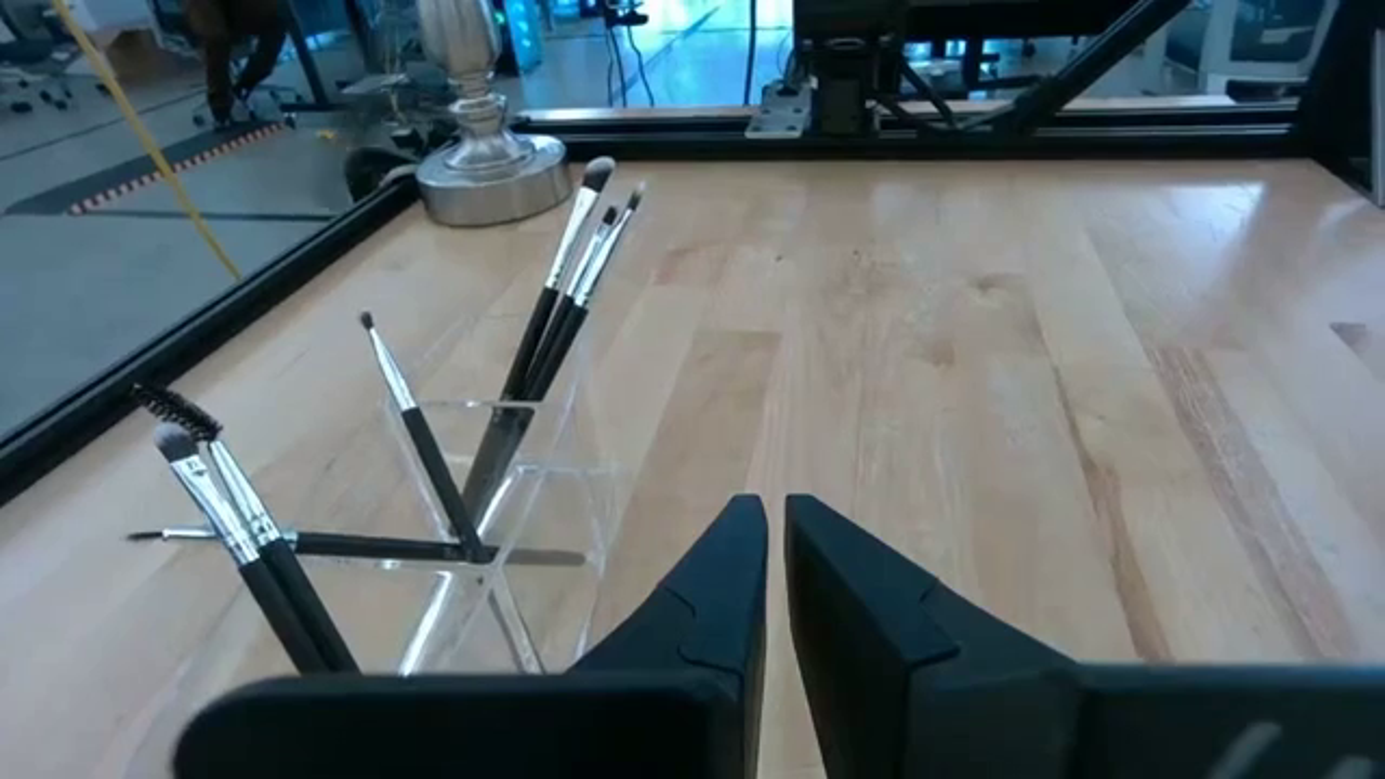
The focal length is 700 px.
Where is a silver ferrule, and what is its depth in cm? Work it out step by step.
Pixel: (189, 468)
Endpoints: (183, 459), (252, 562)
Apparent size = sqrt((252 - 183)^2 + (562 - 459)^2) = 124 px
Physical size: about 3.1 cm
Distance from the camera = focal length * physical size / apparent size = 700 * 3.1 / 124 = 17.5 cm
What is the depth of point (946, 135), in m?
0.636
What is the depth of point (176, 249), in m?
2.921
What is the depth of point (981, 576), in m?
0.269
